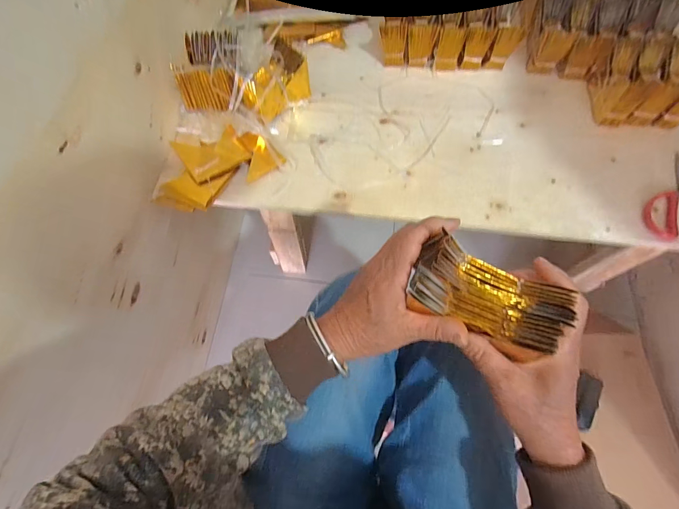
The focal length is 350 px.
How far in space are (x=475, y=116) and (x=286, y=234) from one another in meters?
0.411

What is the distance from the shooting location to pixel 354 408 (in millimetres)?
373

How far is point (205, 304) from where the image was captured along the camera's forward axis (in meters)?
0.766

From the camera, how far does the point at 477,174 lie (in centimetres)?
51.7

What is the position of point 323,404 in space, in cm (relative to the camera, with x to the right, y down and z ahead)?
(-1.7, 15.9, 36.6)

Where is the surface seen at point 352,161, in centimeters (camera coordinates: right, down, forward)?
(1.9, -14.3, 53.2)

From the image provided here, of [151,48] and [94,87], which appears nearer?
[94,87]

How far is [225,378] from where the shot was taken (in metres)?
0.276

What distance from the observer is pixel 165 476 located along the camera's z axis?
0.770 feet

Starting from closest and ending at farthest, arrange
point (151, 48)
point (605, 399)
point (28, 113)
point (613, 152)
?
1. point (28, 113)
2. point (151, 48)
3. point (613, 152)
4. point (605, 399)

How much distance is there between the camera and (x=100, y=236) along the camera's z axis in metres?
0.431

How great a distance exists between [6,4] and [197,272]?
488 mm

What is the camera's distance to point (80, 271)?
0.406 metres

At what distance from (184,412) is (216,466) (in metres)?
0.046

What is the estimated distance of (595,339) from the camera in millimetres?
724

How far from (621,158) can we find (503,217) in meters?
0.224

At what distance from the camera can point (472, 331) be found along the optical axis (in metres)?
0.277

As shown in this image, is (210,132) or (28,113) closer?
(28,113)

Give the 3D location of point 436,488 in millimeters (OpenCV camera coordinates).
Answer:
(96, 231, 342)

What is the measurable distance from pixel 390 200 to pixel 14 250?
0.424 metres

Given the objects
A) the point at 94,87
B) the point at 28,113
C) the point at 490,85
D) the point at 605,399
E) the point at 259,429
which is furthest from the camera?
the point at 605,399

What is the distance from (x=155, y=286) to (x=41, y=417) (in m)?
0.229

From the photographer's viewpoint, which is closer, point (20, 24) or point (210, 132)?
point (20, 24)
